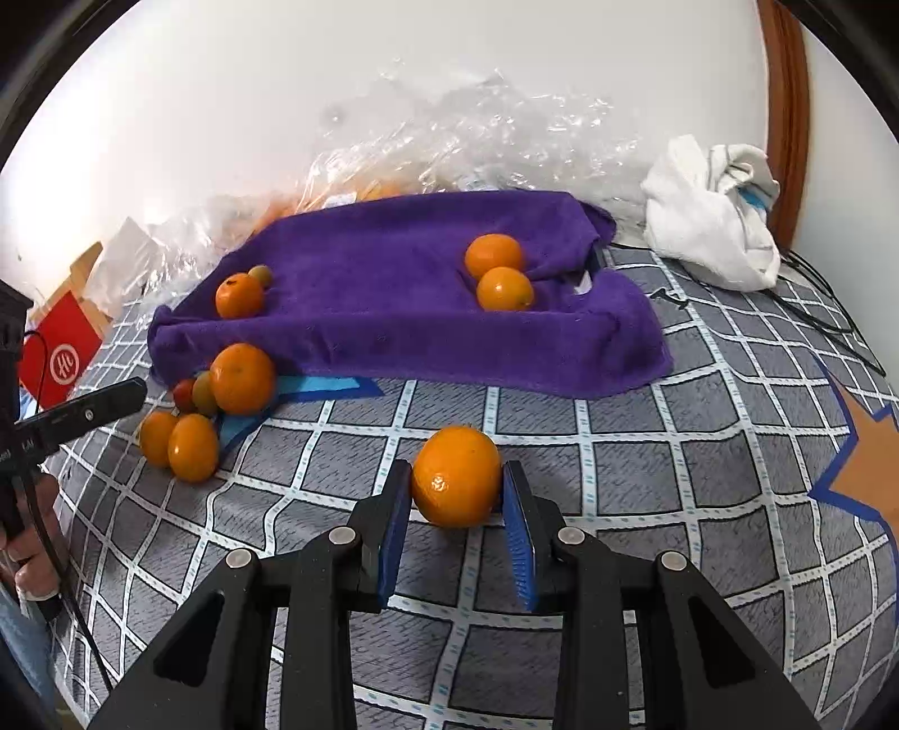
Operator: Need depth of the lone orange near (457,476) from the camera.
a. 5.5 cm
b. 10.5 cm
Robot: b
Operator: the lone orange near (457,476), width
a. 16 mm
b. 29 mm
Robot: b
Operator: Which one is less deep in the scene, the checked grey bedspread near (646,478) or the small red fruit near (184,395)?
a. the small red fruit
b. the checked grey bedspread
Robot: b
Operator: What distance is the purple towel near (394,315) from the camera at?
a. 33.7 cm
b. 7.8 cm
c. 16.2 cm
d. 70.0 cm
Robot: c
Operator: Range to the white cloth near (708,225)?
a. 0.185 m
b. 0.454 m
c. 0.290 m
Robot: a
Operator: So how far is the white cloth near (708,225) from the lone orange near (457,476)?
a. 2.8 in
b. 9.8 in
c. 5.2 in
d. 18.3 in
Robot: b
